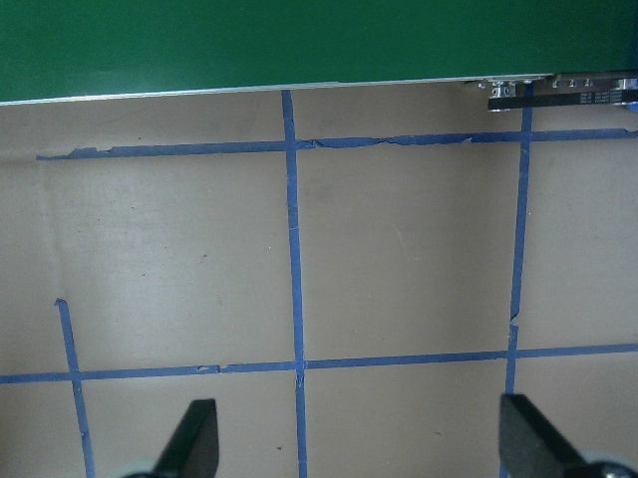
<question>How much distance separates the camera from the surface at x=117, y=244?</question>
<answer>47.8cm</answer>
<question>What's the distance from my viewpoint to the surface at x=384, y=428?</question>
<answer>54.0cm</answer>
<question>Say which is more distant from the camera: the surface at x=107, y=411 or the surface at x=508, y=415.</question>
<answer>The surface at x=107, y=411</answer>
<question>What is the depth value of the surface at x=596, y=444?</question>
<answer>55.6cm</answer>
<question>Depth estimate for the surface at x=543, y=69, please.</question>
<answer>38.5cm</answer>
<question>For the log: distance between the surface at x=322, y=99 and the surface at x=543, y=69?</question>
<answer>19.7cm</answer>
<question>Let me know the depth of the surface at x=322, y=99.</question>
<answer>45.5cm</answer>
<question>The surface at x=117, y=244 is how far from the surface at x=107, y=411?</question>
<answer>19.6cm</answer>
